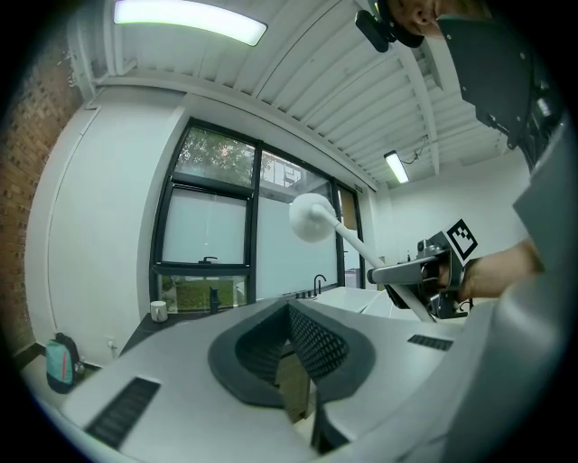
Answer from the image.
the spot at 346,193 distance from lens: 2.88 meters.
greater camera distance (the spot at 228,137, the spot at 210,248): The spot at 228,137.
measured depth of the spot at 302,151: 2.24 meters.
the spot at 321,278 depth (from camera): 2.23 meters.
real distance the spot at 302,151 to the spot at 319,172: 0.54 meters.
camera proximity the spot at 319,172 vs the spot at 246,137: The spot at 246,137.
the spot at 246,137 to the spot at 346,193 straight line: 2.31 meters.
